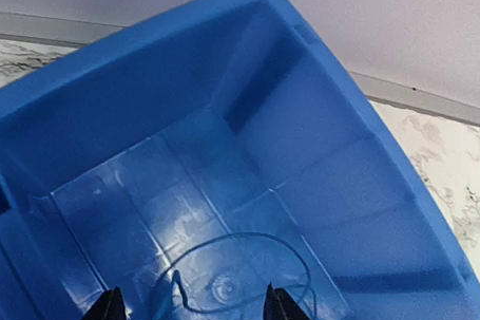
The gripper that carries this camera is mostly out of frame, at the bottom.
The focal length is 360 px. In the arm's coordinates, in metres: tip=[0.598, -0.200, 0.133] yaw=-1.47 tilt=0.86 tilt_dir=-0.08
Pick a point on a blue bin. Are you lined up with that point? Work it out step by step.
Blue bin: at (211, 123)
Going straight down, the gripper lands at: (158, 287)
Error right in the image ~ 0.035 m
Error up in the image ~ 0.108 m
Image right, in the arm's axes = (cos(yaw), sin(yaw)) = (cos(-1.47), sin(-1.47)) = (0.101, -0.995)
Image up, in the arm's axes = (-sin(yaw), cos(yaw)) = (0.995, 0.101)
Move = error right * image right + error up * image up = 0.035 * (0.101, -0.995) + 0.108 * (0.995, 0.101) = (0.111, -0.024) m
Target = tip + move = (0.598, -0.200) + (0.111, -0.024) = (0.709, -0.224) m
Distance to move = sqrt(0.111**2 + (-0.024)**2) = 0.114 m
Lined up (within 0.02 m)? 0.114 >= 0.02, so no
